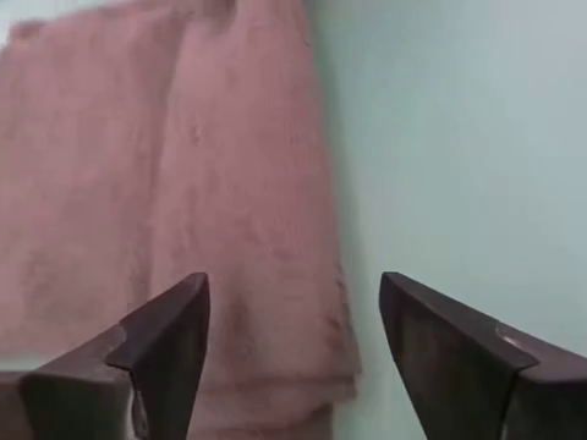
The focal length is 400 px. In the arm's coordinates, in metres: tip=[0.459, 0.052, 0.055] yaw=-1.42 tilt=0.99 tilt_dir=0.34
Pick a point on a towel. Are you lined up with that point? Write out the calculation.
Towel: at (138, 177)
Spot straight below the gripper: (316, 337)
Error right in the picture ≈ -0.080 m
Error up in the picture ≈ 0.084 m
Picture right, in the arm's axes = (cos(yaw), sin(yaw)) = (cos(-1.42), sin(-1.42)) = (0.150, -0.989)
Picture up, in the arm's axes = (-sin(yaw), cos(yaw)) = (0.989, 0.150)
Move = error right × picture right + error up × picture up = -0.080 × (0.150, -0.989) + 0.084 × (0.989, 0.150) = (0.071, 0.092) m
Target = tip + move = (0.459, 0.052) + (0.071, 0.092) = (0.530, 0.144) m
Length of the move = √(0.071² + 0.092²) = 0.116 m
Lined up (within 0.02 m)? 0.116 ≥ 0.02, so no
